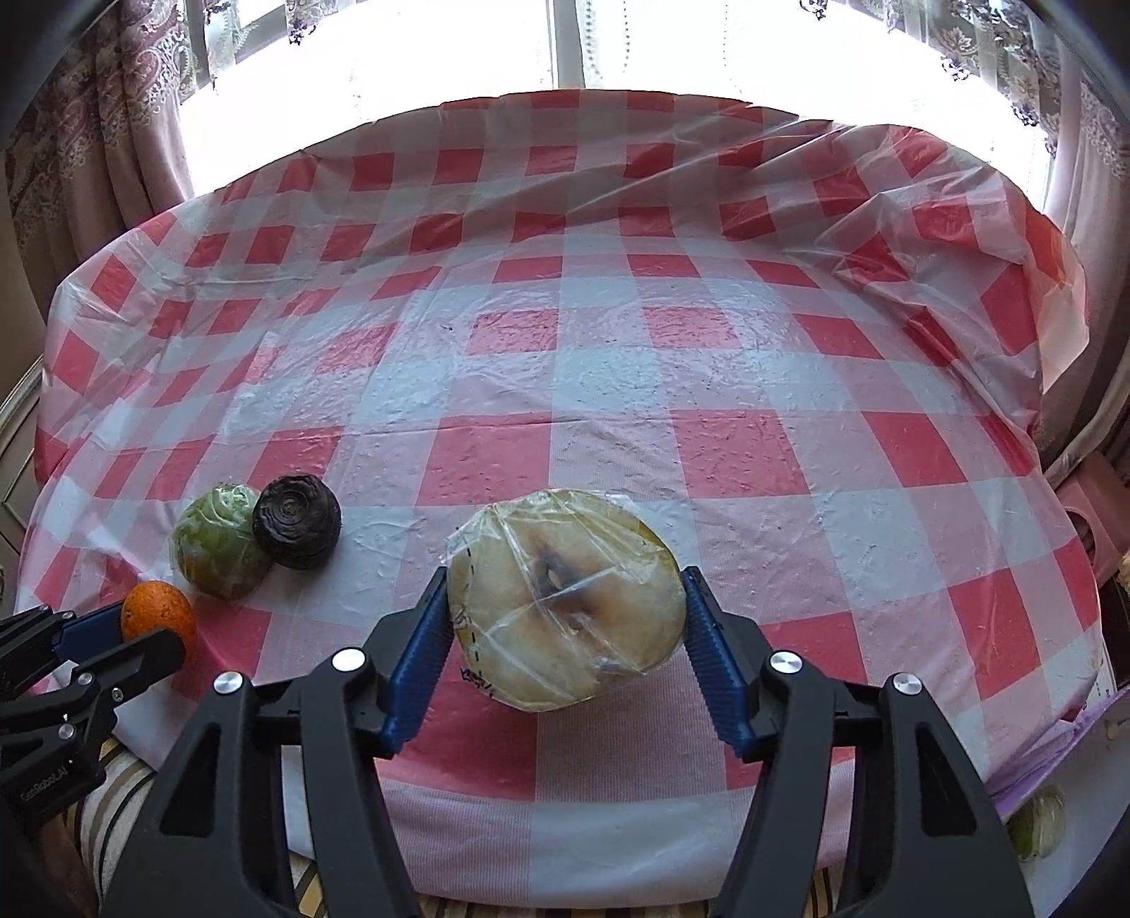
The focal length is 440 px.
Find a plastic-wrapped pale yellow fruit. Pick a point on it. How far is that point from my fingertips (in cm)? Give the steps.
Where the fingertips would meet: pixel (572, 587), depth ≈ 12.9 cm
Plastic-wrapped pale yellow fruit: pixel (566, 600), depth ≈ 10.4 cm
Ahead = object depth - fingertip depth = 10.4 - 12.9 = -2.5 cm
Right of the fingertips ≈ -0.2 cm
Down from the fingertips ≈ -0.4 cm
Total distance = sqrt(ahead^2 + right^2 + down^2) = sqrt((-2.5)^2 + (-0.2)^2 + (-0.4)^2) = 2.5 cm
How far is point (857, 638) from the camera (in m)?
0.123
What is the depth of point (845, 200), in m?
0.298
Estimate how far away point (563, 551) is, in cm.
11.2
